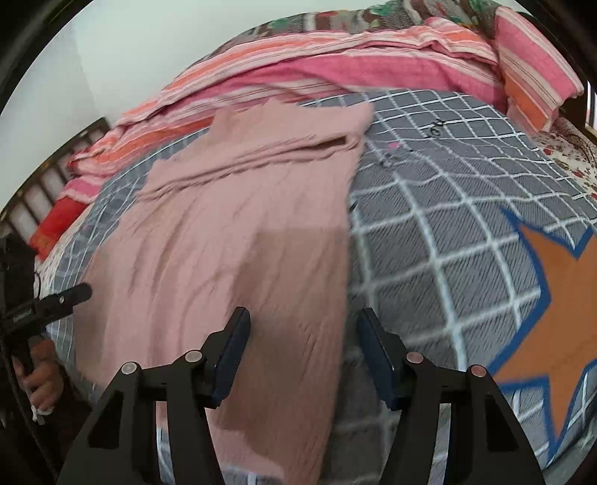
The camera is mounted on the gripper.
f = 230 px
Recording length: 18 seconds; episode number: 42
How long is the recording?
18 seconds
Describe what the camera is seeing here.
A pink piece of fabric is spread out on a bed with a grey and white patterned cover, and striped bedding is bunched up at the back. Black gripper fingers reach in from the bottom of the view. Part of a hand and some black equipment show at the left edge.
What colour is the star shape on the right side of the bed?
The star is orange-brown with a blue border.
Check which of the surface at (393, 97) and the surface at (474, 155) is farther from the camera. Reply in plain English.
Between the surface at (393, 97) and the surface at (474, 155), the object deeper in the scene is the surface at (393, 97).
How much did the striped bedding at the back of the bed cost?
The photo can't tell me that.
